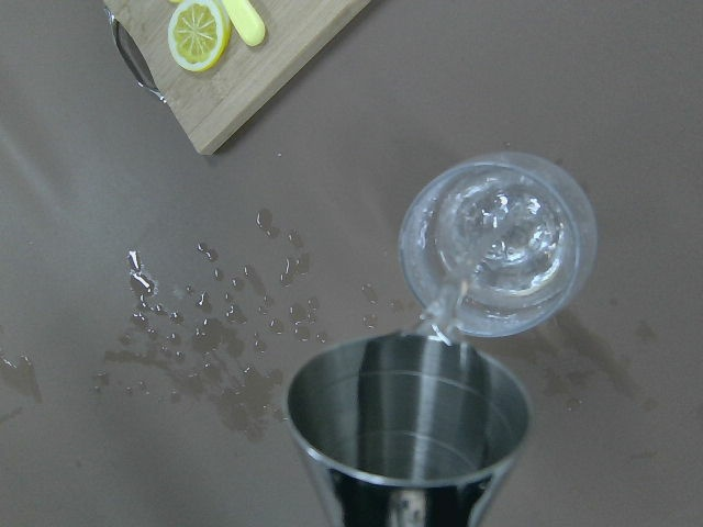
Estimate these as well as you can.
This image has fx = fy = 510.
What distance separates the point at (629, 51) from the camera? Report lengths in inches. 12.6
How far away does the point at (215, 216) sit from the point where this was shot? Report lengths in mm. 465
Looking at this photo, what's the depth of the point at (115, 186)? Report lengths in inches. 20.0
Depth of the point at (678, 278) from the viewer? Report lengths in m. 0.326
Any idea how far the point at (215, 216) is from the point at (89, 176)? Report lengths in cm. 16.2
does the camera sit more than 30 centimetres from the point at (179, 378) yes
